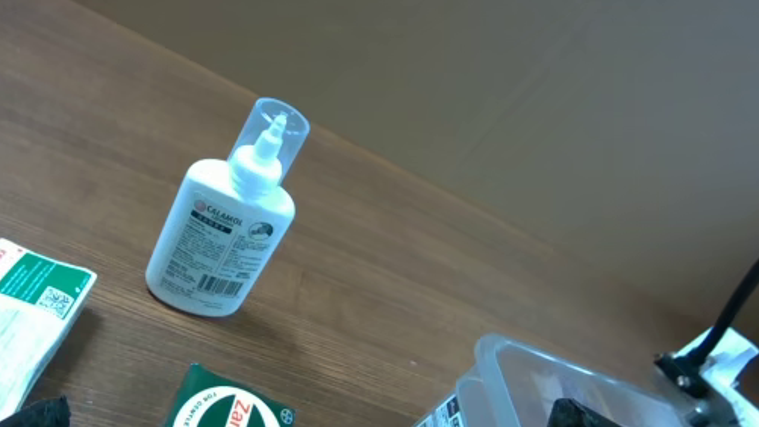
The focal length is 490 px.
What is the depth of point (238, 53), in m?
0.568
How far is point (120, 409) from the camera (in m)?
0.244
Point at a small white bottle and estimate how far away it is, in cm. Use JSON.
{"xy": [231, 215], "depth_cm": 25.9}
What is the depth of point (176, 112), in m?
0.474
